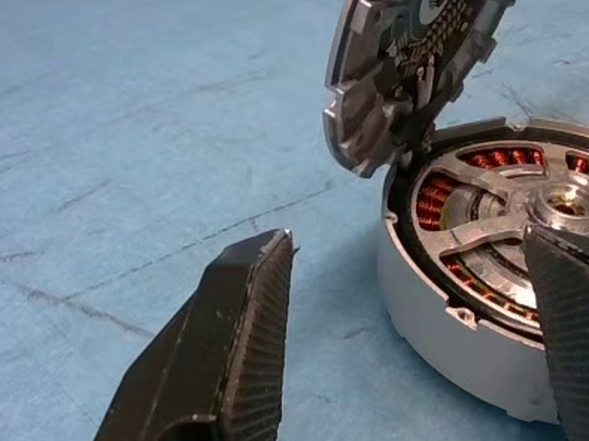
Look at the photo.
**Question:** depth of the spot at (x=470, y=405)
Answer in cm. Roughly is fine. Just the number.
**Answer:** 14

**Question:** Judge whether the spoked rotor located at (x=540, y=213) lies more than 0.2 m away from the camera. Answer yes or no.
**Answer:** no

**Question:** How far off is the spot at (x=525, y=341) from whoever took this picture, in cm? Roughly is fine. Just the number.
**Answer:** 11

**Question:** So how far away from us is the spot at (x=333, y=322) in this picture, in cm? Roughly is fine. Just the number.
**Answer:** 16

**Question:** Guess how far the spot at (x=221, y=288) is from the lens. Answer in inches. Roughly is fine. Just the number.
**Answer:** 3

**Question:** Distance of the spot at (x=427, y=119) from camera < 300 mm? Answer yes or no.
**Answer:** yes

